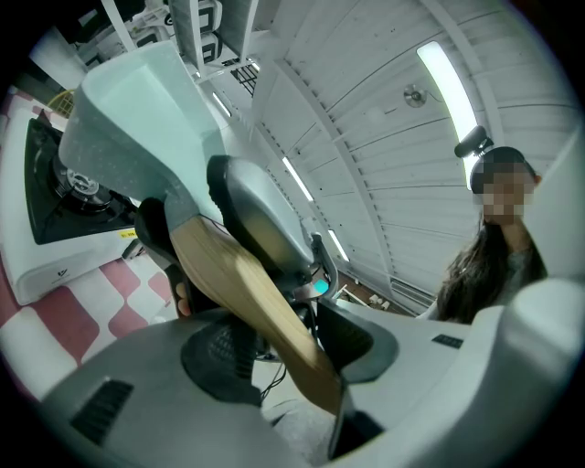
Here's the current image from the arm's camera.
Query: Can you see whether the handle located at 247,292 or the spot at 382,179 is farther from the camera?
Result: the spot at 382,179
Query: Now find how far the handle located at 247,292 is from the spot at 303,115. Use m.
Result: 2.923m
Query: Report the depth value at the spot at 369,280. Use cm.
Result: 380.5cm
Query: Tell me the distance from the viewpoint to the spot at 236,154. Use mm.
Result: 4166mm
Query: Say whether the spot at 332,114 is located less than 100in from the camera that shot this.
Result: yes
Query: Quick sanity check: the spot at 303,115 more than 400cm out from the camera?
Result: no
